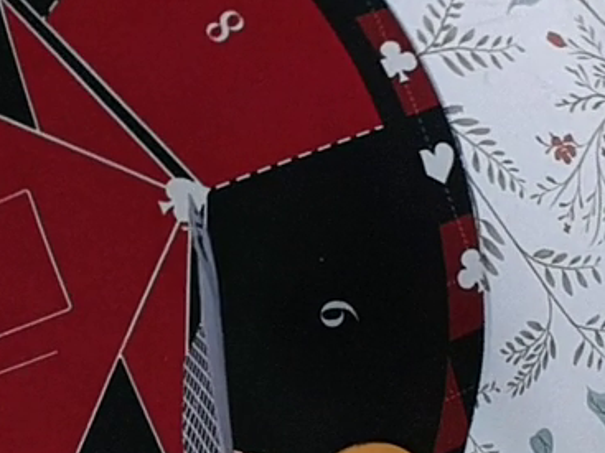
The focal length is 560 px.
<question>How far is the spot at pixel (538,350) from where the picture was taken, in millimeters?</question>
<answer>214 mm</answer>
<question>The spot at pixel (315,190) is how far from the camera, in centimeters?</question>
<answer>19.8 cm</answer>
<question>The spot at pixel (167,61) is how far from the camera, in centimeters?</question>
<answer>19.0 cm</answer>
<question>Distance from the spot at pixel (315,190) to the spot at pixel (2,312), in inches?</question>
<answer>4.7 in</answer>
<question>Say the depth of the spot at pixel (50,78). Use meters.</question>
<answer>0.183 m</answer>
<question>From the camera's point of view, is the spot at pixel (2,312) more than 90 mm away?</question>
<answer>yes</answer>
